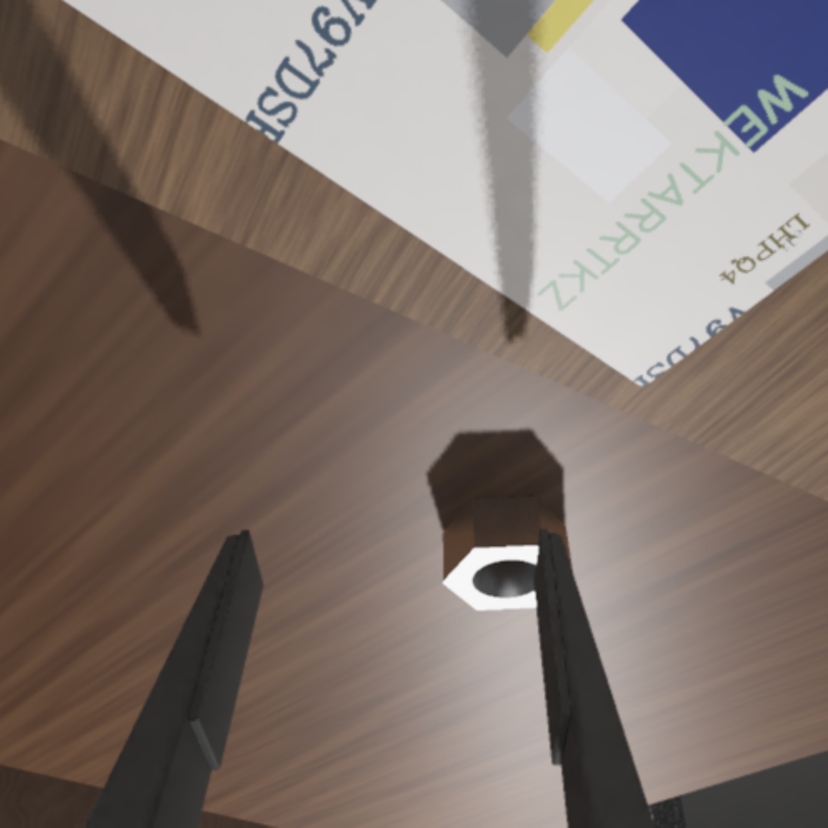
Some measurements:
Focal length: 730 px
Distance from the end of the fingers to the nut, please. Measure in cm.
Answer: Close to 2.8 centimeters.
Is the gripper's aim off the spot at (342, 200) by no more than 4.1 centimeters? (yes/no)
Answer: No
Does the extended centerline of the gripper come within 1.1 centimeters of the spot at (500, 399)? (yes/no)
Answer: No
